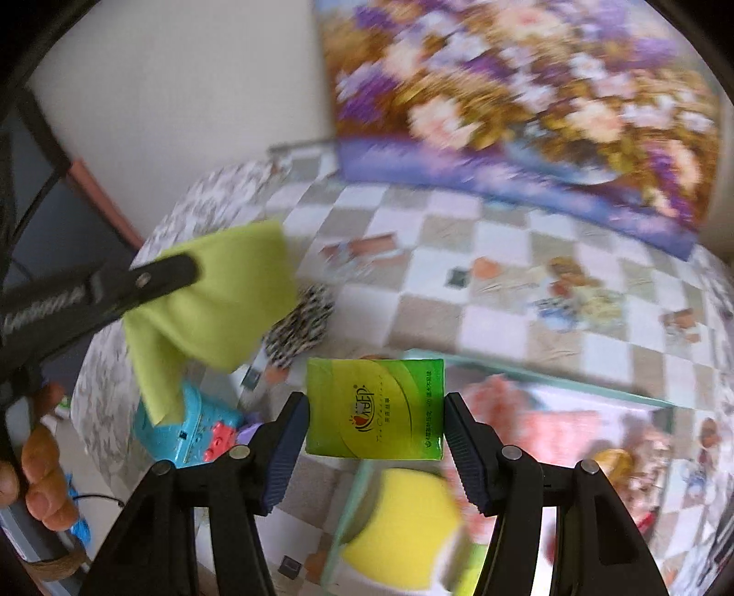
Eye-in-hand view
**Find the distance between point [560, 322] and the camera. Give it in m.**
~0.237 m

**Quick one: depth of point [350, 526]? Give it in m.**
~0.187 m

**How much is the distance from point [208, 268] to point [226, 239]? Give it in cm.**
~1.7 cm

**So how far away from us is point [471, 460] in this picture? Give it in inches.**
~3.1 in

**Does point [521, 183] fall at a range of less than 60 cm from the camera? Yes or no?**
yes

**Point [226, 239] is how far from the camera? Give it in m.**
~0.115 m

